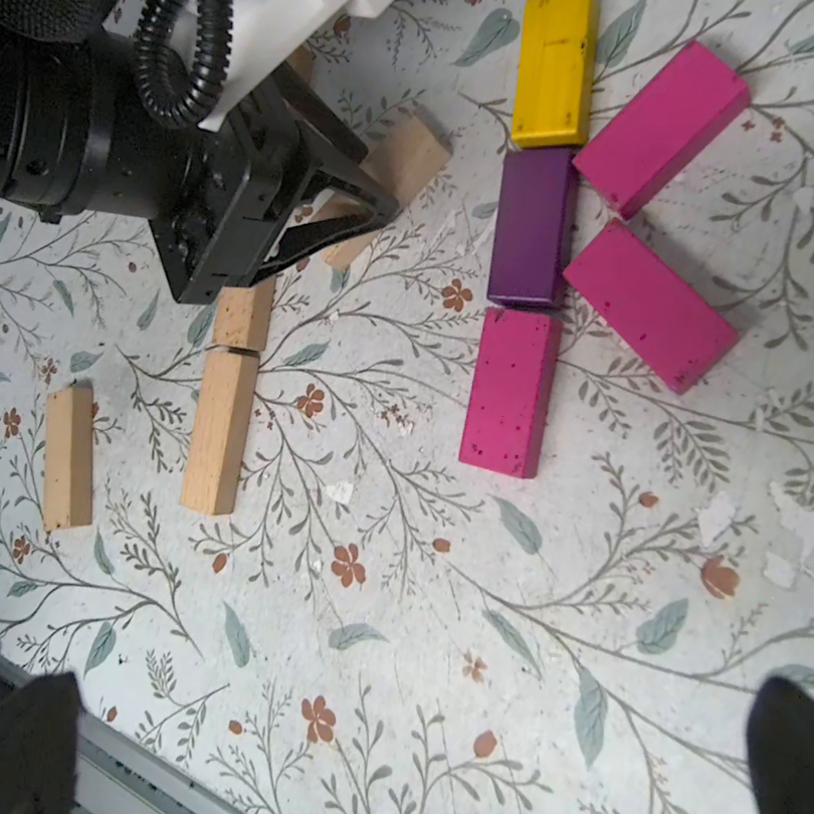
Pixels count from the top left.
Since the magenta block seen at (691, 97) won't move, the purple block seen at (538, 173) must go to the right in the image to meet it.
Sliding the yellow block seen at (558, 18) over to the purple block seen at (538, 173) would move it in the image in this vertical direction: down.
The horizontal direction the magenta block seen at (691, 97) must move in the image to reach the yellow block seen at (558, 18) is left.
